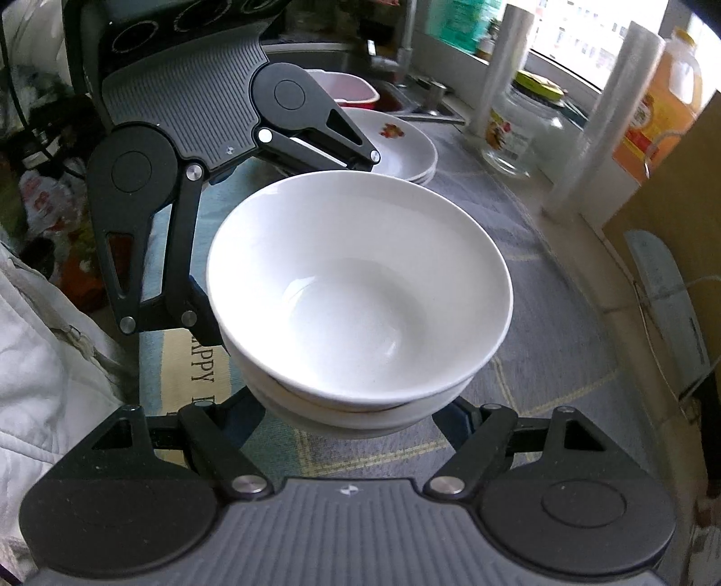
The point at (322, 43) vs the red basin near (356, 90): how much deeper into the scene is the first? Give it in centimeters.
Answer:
22.2 cm
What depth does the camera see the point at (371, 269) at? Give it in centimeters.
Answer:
15.6 cm
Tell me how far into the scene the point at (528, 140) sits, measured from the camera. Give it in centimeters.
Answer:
36.9 cm
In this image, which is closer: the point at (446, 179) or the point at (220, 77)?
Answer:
the point at (220, 77)
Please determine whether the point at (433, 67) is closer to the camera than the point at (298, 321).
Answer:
no
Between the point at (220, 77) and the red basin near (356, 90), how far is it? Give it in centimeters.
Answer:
57.0 cm
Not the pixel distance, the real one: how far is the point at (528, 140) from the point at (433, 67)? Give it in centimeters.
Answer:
45.7 cm
